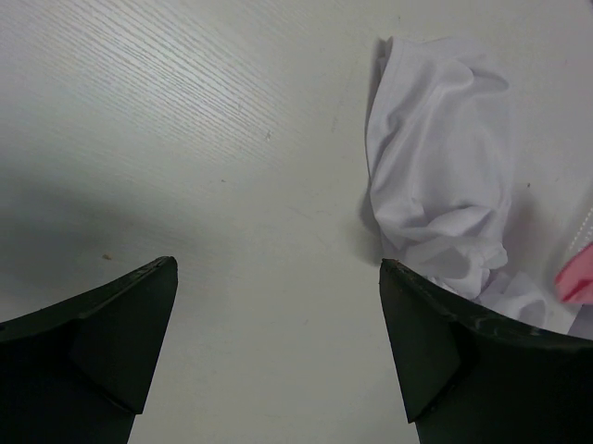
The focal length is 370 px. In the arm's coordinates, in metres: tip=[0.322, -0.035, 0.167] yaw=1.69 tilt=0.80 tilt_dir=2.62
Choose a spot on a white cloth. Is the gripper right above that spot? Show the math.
White cloth: at (441, 148)
Where the gripper would land: (178, 202)
Gap right in the image ~ 0.281 m
Gap up in the image ~ 0.032 m
Image right, in the arm's axes = (cos(yaw), sin(yaw)) = (cos(1.69), sin(1.69)) = (-0.119, 0.993)
Image up, in the arm's axes = (-sin(yaw), cos(yaw)) = (-0.993, -0.119)
Move = gap right * image right + gap up * image up = 0.281 * (-0.119, 0.993) + 0.032 * (-0.993, -0.119) = (-0.065, 0.275) m
Target = tip + move = (0.322, -0.035) + (-0.065, 0.275) = (0.257, 0.240) m
Length of the move = sqrt((-0.065)**2 + 0.275**2) = 0.283 m
Lined up (within 0.02 m)? 0.283 >= 0.02, so no
